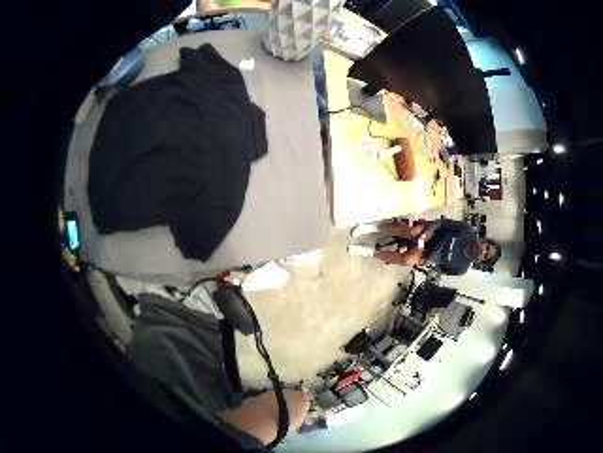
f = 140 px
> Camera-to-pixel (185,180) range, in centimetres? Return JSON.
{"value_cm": 24.0}
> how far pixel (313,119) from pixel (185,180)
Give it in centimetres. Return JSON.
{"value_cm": 35.6}
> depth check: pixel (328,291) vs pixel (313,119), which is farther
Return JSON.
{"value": "pixel (328,291)"}
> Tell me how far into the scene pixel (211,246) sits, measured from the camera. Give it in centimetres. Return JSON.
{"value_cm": 26.9}
